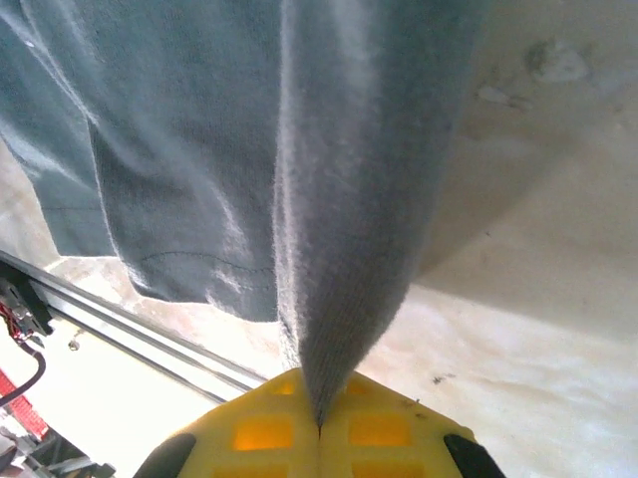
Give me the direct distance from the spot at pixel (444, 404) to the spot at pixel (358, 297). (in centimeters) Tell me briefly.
About 6.3 centimeters apart.
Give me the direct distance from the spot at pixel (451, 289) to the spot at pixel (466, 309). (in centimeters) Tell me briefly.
About 0.7 centimeters apart.
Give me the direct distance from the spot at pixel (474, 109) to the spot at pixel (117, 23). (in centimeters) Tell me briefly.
About 9.5 centimeters apart.
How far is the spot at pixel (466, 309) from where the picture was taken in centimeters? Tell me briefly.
Close to 10.3 centimeters.
